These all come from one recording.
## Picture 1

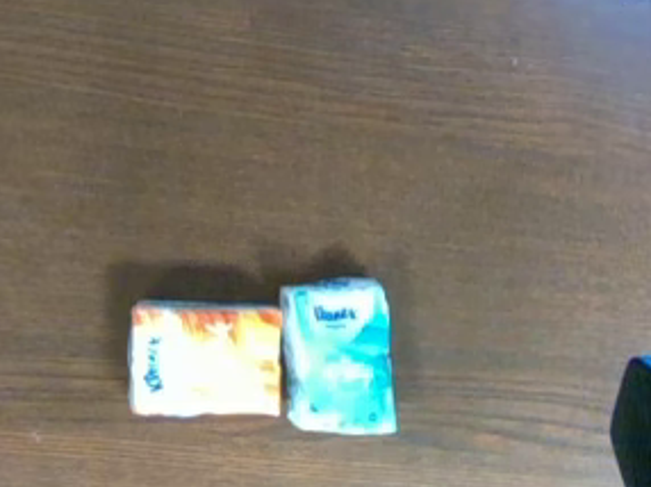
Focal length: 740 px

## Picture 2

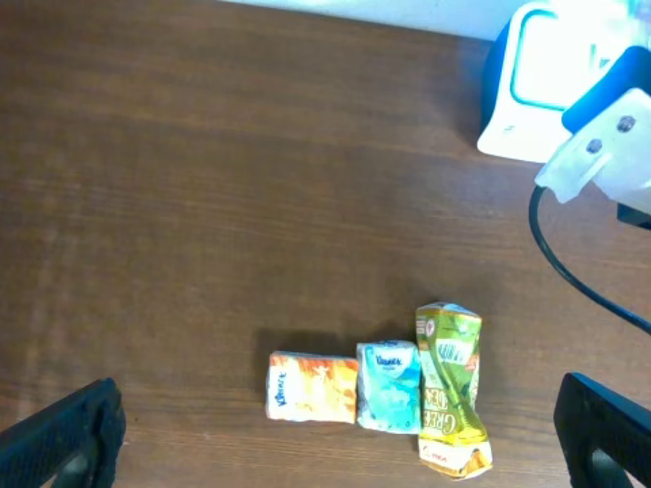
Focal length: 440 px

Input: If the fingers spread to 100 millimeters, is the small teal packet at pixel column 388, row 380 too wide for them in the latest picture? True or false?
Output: false
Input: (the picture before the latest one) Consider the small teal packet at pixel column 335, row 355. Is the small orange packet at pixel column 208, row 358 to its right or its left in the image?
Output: left
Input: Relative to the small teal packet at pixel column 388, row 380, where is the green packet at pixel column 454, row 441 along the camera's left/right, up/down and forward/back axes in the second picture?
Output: right 51 millimeters / down 43 millimeters / back 20 millimeters
